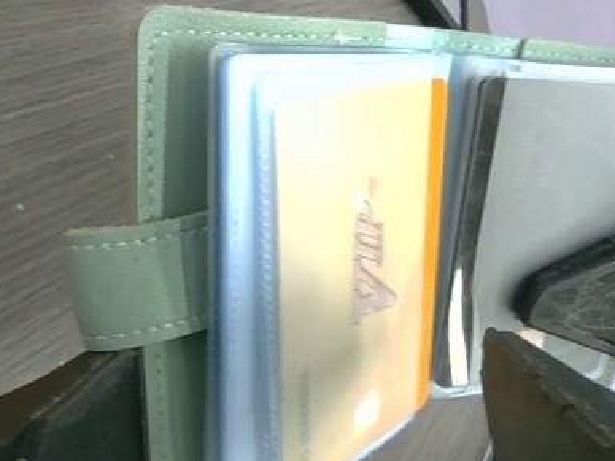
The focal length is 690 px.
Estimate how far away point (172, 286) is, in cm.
11.7
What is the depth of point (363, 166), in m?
0.132
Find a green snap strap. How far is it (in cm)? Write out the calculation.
Position in the image: (137, 264)
Endpoints: (71, 293), (206, 274)
Apparent span = sqrt((206 - 71)^2 + (293 - 274)^2) = 136 px
Physical span ≈ 2.3 cm
Distance = focal length * physical span / apparent span = 690 * 2.3 / 136 = 11.7 cm
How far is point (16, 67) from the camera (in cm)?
22.5
